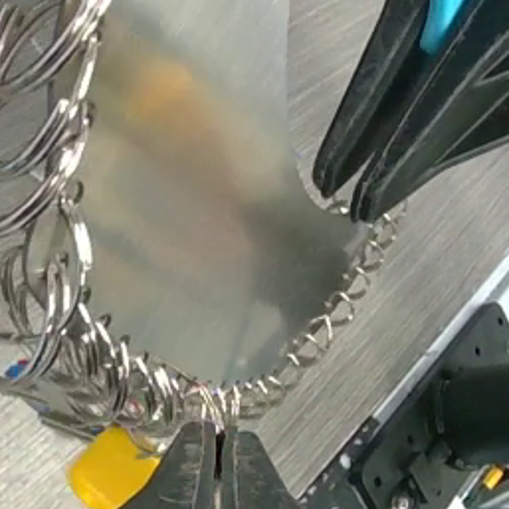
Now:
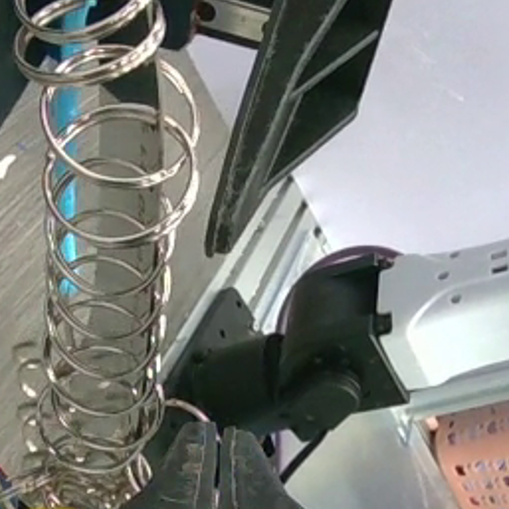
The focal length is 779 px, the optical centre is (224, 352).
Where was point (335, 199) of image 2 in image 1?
out of view
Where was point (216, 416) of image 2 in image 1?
[450, 438]
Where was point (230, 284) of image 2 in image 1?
[494, 298]
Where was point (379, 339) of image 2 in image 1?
out of view
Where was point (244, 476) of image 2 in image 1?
on the gripper
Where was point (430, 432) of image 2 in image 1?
out of view
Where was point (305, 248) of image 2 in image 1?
out of view
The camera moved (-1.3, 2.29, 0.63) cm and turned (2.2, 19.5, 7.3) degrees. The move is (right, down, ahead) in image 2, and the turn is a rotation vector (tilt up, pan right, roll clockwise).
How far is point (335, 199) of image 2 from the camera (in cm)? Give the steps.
In image 1: out of view, so can't triangulate
Estimated depth ≈ 76.4 cm
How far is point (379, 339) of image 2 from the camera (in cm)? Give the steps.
In image 1: out of view, so can't triangulate
Estimated depth ≈ 41.8 cm
